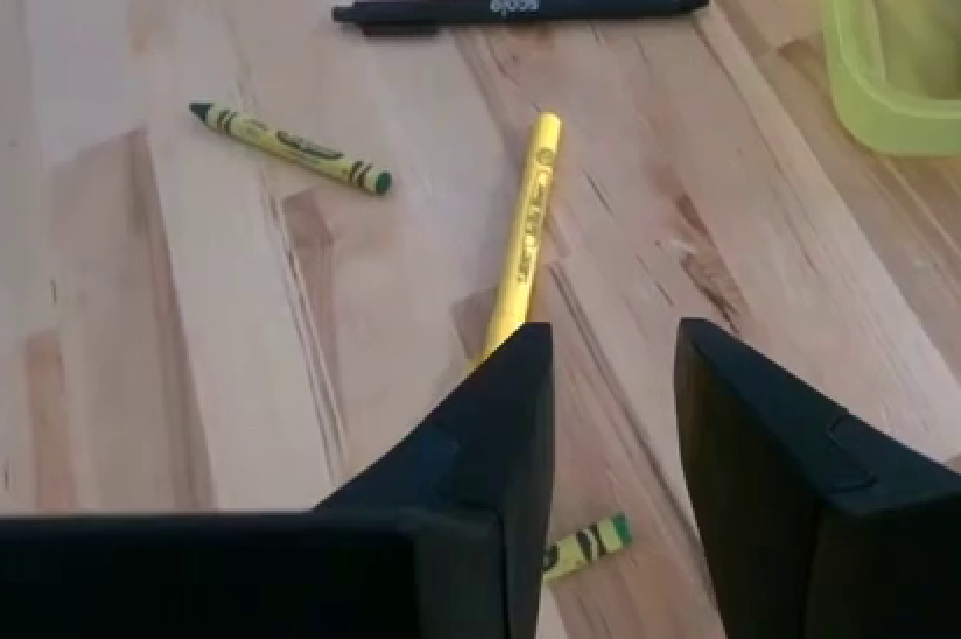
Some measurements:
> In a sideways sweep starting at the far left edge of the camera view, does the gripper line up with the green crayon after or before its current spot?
before
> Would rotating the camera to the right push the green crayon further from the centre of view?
yes
